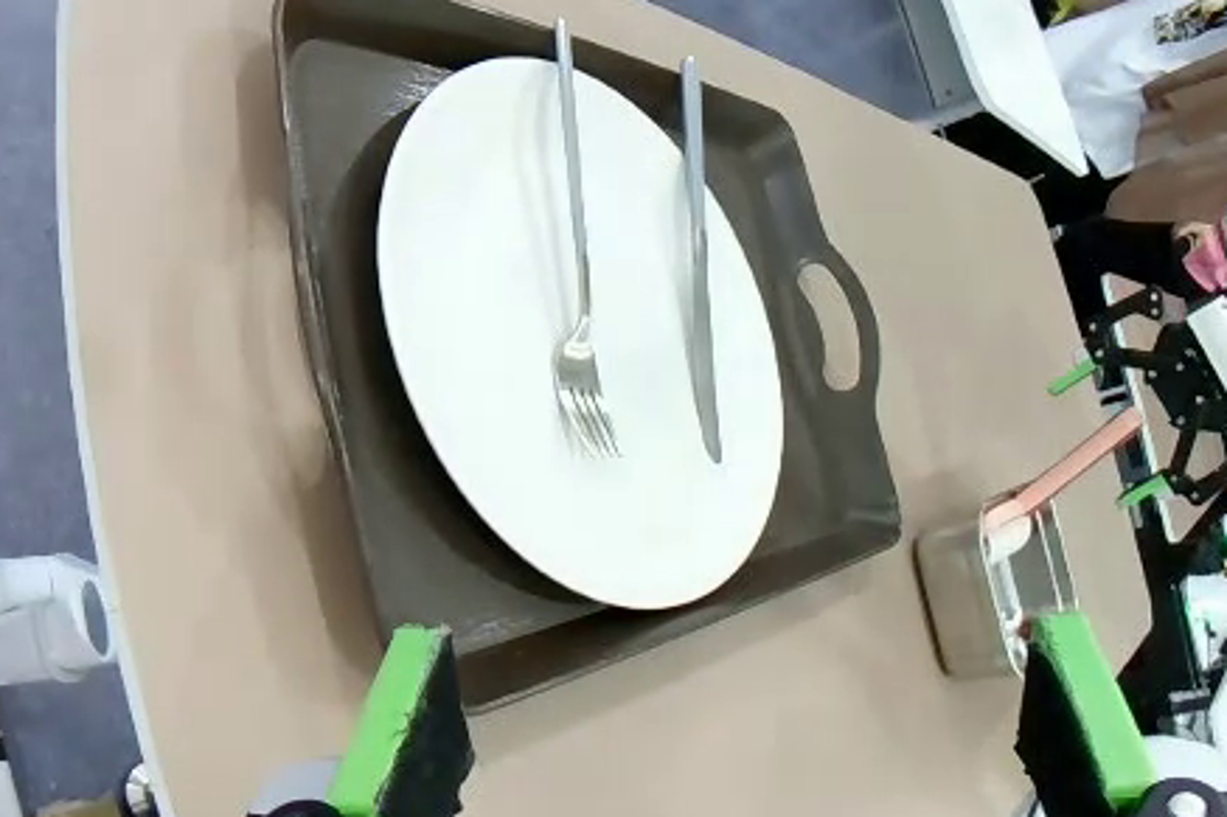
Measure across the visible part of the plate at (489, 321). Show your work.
Actual size: about 24.7 cm
Edge pixels: (473, 69), (686, 601)
Size in pixels = sqrt((686 - 473)^2 + (601 - 69)^2) = 573 px
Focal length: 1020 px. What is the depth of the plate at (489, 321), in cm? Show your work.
Depth = focal length * actual size / size in pixels = 1020 * 24.7 / 573 = 44.0 cm
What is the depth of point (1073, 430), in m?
1.101
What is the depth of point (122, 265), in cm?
28.9
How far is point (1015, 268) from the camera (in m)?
1.082
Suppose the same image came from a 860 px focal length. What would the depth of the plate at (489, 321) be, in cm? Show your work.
Depth = focal length * actual size / size in pixels = 860 * 24.7 / 573 = 37.1 cm
